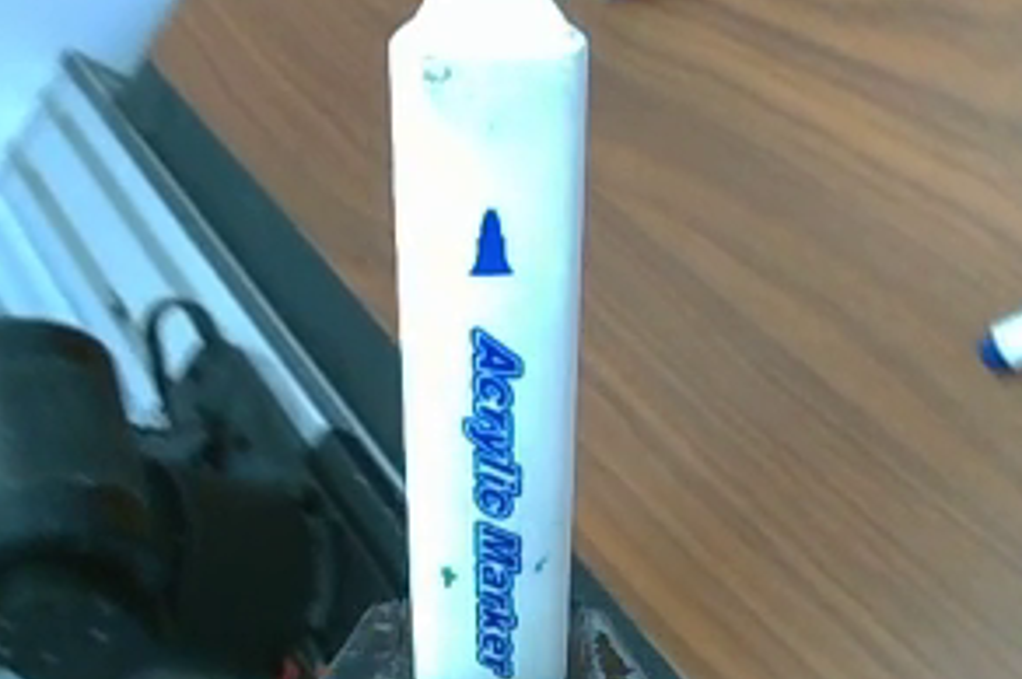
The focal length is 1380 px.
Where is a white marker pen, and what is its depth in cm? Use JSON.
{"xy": [491, 68], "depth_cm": 8.7}
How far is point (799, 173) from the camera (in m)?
0.362
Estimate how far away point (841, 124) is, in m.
0.357
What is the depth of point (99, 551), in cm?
33.2
